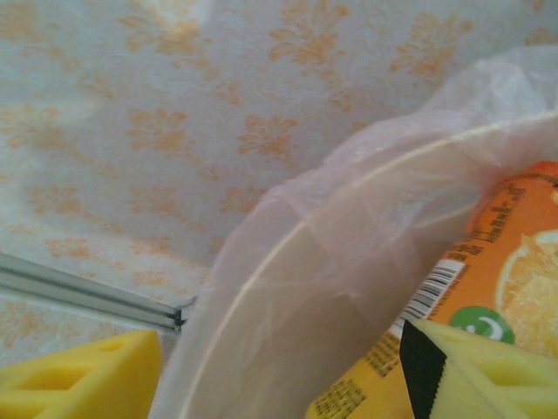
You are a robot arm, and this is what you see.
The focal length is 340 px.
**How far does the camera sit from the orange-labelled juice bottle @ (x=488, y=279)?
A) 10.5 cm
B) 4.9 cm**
A

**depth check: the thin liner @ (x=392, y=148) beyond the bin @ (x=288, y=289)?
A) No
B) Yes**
A

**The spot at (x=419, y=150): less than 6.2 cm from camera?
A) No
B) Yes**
A

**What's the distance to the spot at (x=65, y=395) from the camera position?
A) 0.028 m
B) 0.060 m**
B

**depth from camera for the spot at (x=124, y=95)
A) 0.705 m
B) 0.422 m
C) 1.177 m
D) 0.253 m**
D

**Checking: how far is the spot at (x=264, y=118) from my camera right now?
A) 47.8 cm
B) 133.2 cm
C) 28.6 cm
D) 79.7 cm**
C

